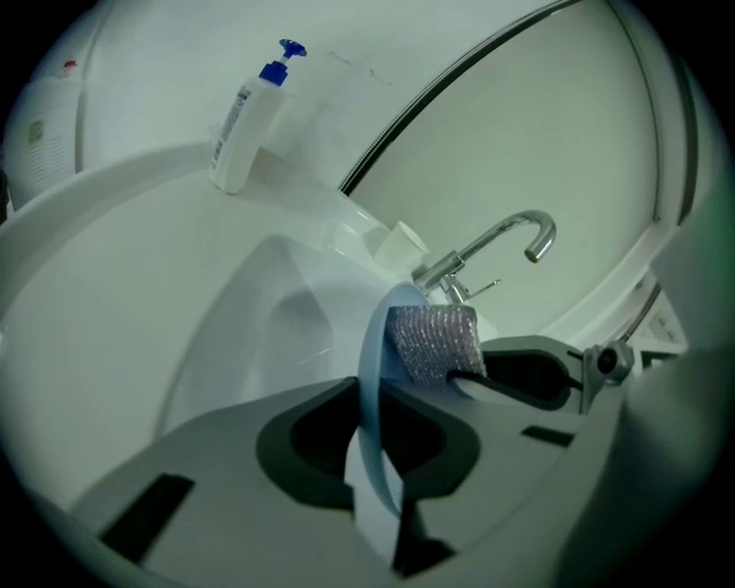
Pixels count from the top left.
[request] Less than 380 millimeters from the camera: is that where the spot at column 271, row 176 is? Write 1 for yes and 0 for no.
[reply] 1
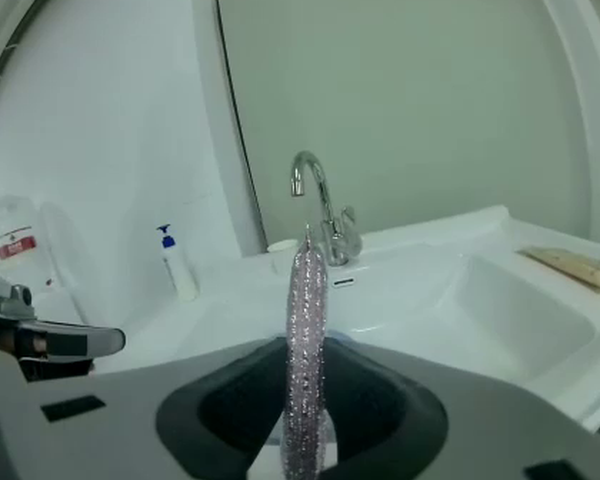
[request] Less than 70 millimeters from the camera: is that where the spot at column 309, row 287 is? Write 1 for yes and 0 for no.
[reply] 0
